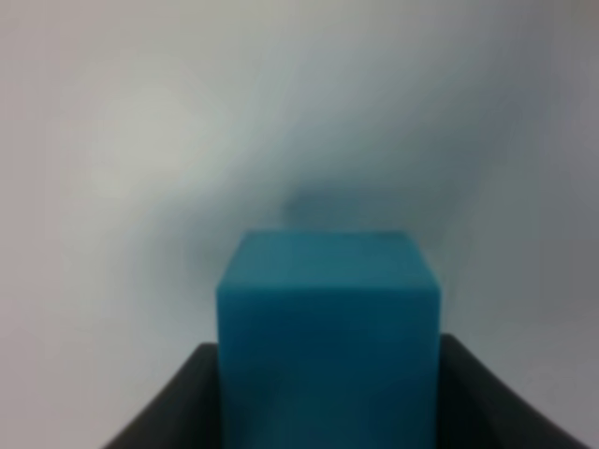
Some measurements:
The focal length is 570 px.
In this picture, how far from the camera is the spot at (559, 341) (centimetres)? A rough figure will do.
It's roughly 16 centimetres from the lens.
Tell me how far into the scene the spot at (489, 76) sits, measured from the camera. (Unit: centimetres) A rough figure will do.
Approximately 14 centimetres.
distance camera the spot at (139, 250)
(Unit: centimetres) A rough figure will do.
Roughly 15 centimetres.
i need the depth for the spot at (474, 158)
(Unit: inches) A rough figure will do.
Its depth is about 6 inches.
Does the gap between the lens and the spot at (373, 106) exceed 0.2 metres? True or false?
false
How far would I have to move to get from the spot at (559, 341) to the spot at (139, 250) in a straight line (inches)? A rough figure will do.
I'd say 5 inches.
